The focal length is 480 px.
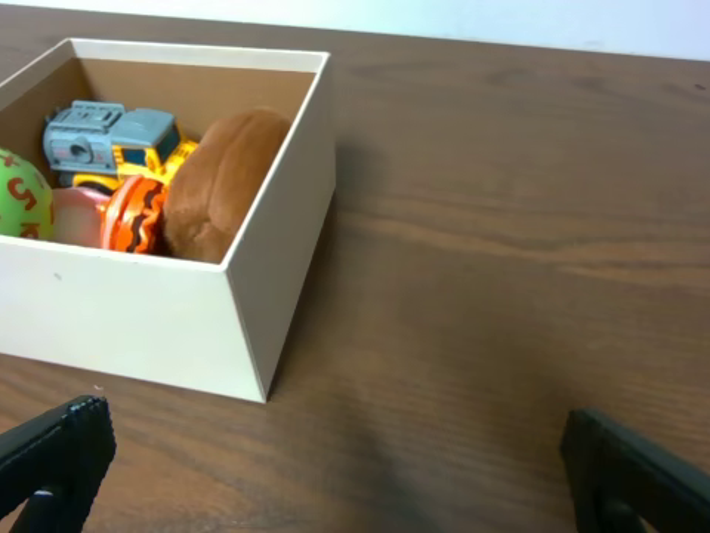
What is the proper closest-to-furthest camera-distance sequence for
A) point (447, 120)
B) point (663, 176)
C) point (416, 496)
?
1. point (416, 496)
2. point (663, 176)
3. point (447, 120)

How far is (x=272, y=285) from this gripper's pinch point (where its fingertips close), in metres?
0.143

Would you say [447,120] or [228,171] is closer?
[228,171]

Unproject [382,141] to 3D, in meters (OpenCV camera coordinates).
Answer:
(0.023, -0.108, 0.414)

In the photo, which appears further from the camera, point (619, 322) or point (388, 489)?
point (619, 322)

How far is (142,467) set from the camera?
223 mm

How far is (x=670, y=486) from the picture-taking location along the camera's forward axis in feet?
0.232

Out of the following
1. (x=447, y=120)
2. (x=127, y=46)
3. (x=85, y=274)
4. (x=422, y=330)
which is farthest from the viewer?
(x=447, y=120)

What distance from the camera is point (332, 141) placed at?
331 mm

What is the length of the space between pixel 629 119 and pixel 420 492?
0.387 metres

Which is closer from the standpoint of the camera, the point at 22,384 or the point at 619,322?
the point at 22,384

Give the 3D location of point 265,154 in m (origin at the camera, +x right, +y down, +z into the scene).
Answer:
(-0.049, -0.061, 0.258)

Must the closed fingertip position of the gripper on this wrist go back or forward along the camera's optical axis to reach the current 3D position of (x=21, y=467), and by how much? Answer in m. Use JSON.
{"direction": "back", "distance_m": 0.027}

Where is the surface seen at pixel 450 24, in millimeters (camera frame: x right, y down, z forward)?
(109, -277, 551)

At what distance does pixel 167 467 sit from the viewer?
22.3 cm

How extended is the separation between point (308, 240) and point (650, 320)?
0.205 meters

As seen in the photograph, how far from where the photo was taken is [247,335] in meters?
0.202

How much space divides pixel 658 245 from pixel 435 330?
0.171 m

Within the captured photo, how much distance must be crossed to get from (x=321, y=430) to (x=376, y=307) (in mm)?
83

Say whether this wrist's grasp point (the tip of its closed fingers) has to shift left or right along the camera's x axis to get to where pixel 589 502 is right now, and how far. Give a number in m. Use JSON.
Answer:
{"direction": "right", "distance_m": 0.048}

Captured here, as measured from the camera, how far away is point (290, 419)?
24.0cm

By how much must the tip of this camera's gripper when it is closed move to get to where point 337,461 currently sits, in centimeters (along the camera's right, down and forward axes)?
(-0.4, 5.7, 13.2)

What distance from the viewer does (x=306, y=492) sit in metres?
0.216

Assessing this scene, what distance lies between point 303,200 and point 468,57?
356mm

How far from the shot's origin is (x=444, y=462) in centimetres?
22.6

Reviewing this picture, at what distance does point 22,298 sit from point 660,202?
40.5 centimetres

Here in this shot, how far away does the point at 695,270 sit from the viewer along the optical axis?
310mm
